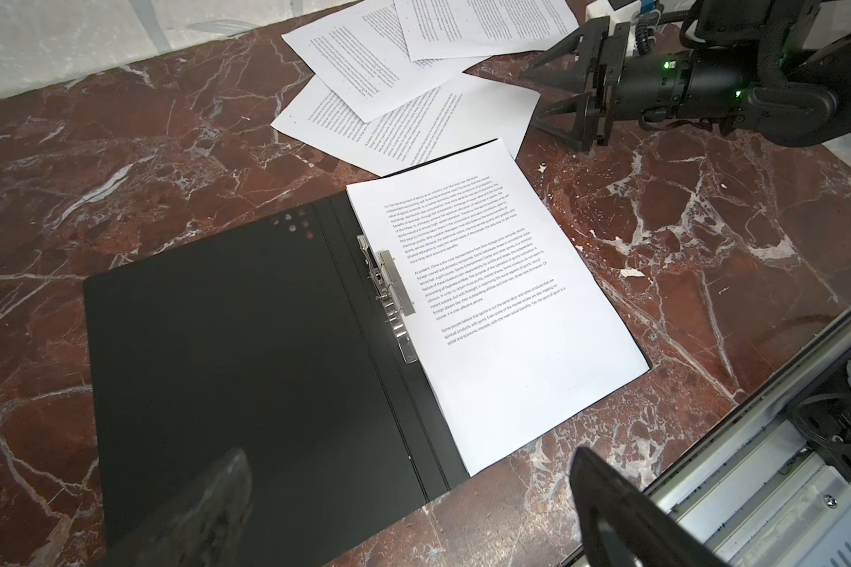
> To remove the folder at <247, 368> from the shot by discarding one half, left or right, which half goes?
left
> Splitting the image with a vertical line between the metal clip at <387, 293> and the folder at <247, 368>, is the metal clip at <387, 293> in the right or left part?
right
